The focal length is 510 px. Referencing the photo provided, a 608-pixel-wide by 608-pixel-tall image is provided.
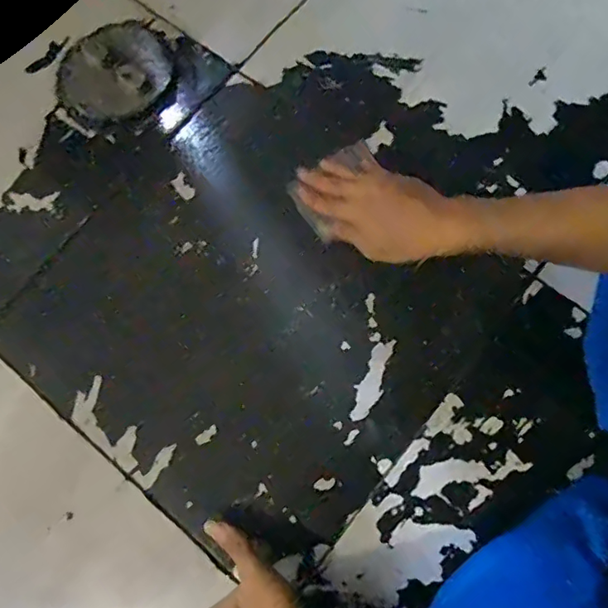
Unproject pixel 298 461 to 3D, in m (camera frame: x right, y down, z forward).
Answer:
(-0.005, 0.148, 0.479)

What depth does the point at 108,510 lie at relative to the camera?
0.642 m

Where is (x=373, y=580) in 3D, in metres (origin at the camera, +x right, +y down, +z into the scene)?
(0.062, 0.243, 0.451)

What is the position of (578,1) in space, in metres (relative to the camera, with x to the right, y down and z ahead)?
(0.324, -0.357, 0.604)

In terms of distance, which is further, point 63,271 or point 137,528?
point 137,528

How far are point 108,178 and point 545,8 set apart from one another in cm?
53.4

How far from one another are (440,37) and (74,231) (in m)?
0.461

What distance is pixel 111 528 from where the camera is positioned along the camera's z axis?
2.078 ft

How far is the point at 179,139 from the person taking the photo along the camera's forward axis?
0.567 m

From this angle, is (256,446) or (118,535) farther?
(118,535)

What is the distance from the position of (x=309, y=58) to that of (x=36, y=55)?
0.327 metres

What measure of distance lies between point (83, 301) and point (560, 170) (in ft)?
1.703

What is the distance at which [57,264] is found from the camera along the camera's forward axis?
53.0cm

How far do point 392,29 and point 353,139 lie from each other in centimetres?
15.7

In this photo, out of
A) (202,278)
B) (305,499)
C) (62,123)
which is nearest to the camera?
(305,499)

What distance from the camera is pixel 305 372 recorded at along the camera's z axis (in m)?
0.501

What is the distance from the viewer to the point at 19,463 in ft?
1.898

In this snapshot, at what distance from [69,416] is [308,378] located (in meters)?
0.233

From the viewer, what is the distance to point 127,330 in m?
0.510

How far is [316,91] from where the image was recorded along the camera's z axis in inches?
22.89

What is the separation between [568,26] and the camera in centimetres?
58.7

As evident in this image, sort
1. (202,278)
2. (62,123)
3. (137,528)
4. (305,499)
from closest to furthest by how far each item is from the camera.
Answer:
(305,499), (202,278), (62,123), (137,528)

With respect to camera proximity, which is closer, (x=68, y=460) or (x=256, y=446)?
(x=256, y=446)
